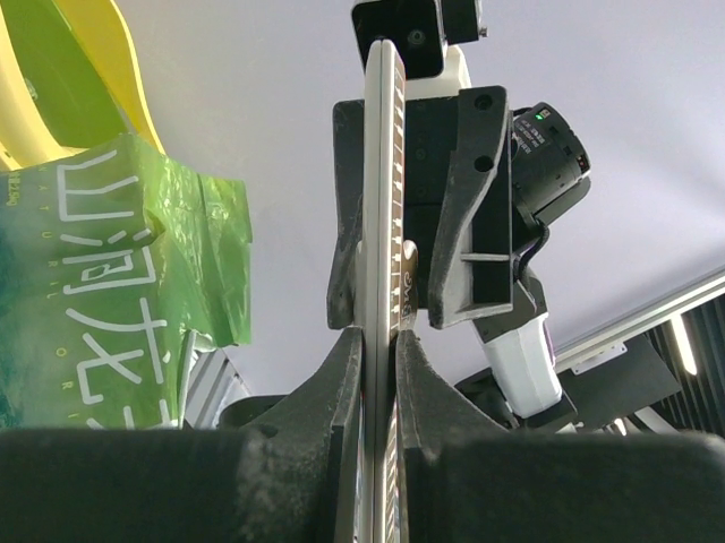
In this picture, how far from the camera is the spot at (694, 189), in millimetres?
~730 mm.
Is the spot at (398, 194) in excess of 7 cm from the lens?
Yep.
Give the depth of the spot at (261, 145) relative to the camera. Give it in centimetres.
~70.1 cm.
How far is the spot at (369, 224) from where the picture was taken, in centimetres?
~13.1 cm.
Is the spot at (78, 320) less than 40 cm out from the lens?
Yep.
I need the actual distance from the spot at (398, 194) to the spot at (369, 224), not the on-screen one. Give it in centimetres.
~1.4 cm.
